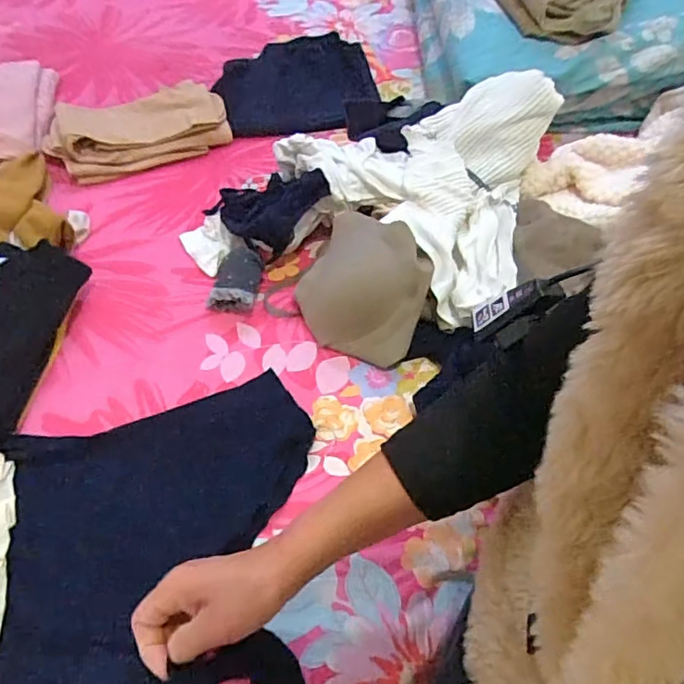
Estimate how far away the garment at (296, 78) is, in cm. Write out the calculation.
Edges: (212, 91), (368, 64)
Physical size ~ 27.9 cm
Apparent size = sqrt((368 - 212)**2 + (91 - 64)**2) = 158 px
Focal length ~ 550 px
Depth = focal length * physical size / apparent size = 550 * 27.9 / 158 = 97.1 cm
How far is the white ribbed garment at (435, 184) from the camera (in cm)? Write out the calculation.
Edges: (281, 174), (558, 92)
Physical size ~ 37.0 cm
Apparent size = sqrt((558 - 281)**2 + (174 - 92)**2) = 289 px
Depth = focal length * physical size / apparent size = 550 * 37.0 / 289 = 70.4 cm
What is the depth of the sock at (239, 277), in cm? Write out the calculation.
Edges: (245, 243), (222, 310)
Physical size ~ 8.8 cm
Apparent size = sqrt((245 - 222)**2 + (310 - 243)**2) = 71 px
Depth = focal length * physical size / apparent size = 550 * 8.8 / 71 = 68.2 cm
